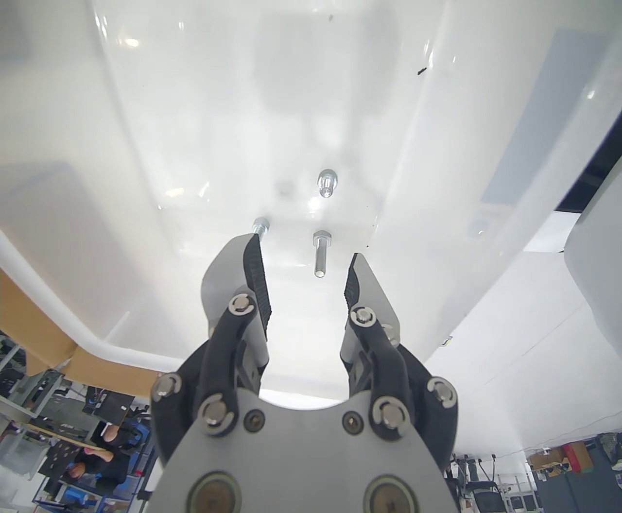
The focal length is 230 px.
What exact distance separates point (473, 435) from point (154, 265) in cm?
465.5

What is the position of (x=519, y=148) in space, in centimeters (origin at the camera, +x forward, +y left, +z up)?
(12.5, -12.6, 6.4)

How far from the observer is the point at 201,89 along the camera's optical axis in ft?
0.410

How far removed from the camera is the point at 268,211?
17.4 centimetres

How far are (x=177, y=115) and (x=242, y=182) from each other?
0.177 feet

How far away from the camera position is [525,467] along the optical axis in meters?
3.223

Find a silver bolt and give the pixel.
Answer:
[319,253]

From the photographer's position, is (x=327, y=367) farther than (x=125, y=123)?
Yes

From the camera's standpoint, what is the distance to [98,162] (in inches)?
6.37

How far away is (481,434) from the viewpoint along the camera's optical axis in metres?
3.066

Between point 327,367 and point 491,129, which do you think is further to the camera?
point 327,367

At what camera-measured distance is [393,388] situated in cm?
6.5

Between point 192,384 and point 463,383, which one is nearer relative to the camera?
point 192,384

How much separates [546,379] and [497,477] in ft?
9.929

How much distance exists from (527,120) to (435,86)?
0.056 m

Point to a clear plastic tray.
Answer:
(161, 159)

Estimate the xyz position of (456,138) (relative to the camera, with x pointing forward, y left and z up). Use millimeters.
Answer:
(127, -87, 69)

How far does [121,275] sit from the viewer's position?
0.222m

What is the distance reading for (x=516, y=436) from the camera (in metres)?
3.014
